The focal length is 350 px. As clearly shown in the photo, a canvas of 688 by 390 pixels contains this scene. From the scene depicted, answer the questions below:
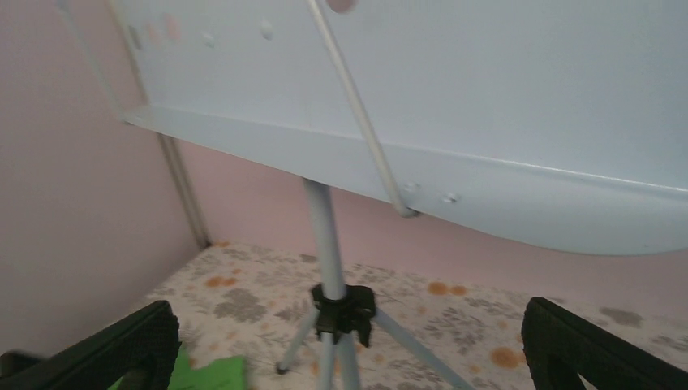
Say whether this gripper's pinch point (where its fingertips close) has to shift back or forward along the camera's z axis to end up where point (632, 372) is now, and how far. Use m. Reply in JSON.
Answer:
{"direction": "back", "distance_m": 0.036}

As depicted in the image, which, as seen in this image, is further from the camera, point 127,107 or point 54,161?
point 127,107

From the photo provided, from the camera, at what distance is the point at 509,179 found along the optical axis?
103 mm

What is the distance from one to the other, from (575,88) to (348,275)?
70.3 centimetres

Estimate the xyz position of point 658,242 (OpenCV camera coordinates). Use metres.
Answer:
(0.067, 0.010, 0.074)

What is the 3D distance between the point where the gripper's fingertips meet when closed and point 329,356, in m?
0.216

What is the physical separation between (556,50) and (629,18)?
0.015m

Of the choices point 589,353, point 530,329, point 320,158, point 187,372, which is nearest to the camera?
point 589,353

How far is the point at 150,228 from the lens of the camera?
83.5 centimetres

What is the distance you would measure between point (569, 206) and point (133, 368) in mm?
113

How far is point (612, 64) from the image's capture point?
8.1 centimetres

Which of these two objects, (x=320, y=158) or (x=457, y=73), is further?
(x=320, y=158)

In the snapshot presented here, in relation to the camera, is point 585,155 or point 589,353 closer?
point 589,353

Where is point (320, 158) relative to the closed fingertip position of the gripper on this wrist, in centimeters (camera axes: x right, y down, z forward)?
(-1.2, -5.0, 4.8)

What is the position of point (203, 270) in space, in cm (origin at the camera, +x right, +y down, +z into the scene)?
(-34.7, 17.5, 84.6)

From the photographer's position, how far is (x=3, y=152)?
22.66 inches

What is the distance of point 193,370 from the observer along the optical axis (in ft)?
1.898

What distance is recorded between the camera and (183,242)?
92.7 centimetres

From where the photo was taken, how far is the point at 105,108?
0.715 meters

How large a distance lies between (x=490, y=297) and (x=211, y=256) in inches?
26.22

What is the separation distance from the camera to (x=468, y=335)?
1.905ft

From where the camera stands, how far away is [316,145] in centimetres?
15.5

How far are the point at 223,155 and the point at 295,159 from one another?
0.720 metres

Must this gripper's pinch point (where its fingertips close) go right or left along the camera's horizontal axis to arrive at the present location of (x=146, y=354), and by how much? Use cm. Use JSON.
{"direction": "left", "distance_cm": 4.9}

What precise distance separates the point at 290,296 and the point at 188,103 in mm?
530

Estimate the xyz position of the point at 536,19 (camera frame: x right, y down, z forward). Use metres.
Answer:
(0.049, -0.046, 0.088)

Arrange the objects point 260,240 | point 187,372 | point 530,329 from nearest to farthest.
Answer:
point 530,329
point 187,372
point 260,240
